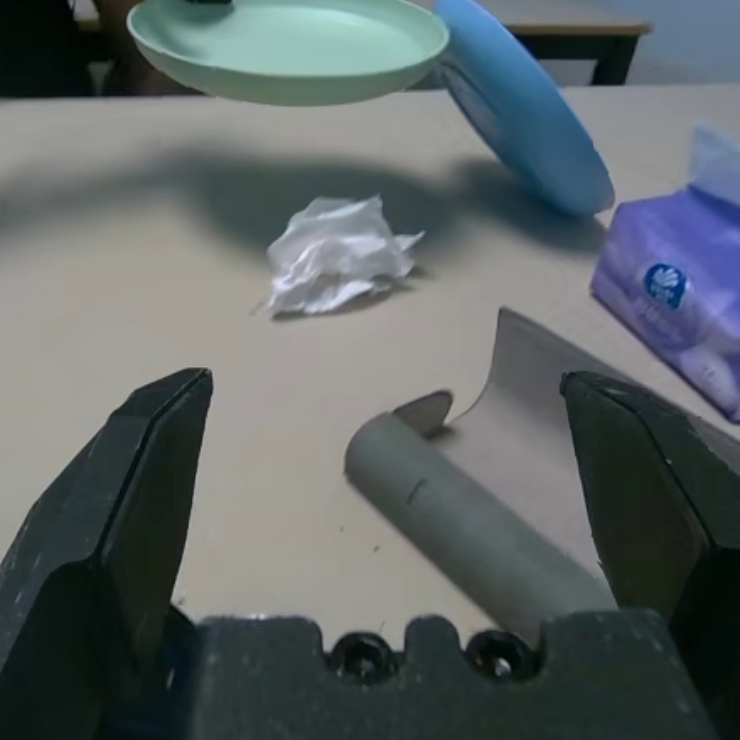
- Could you tell me how long the light-blue plate seen at (513, 103) is in the real world? Answer in a sentence.
- The physical length of the light-blue plate seen at (513, 103) comes to roughly 174mm.
- Report the point-to-point distance between the tissue seen at (336, 255) and the pale-green plate seen at (295, 41). Answer in a sentence.
- Between the tissue seen at (336, 255) and the pale-green plate seen at (295, 41), the distance is 189mm.
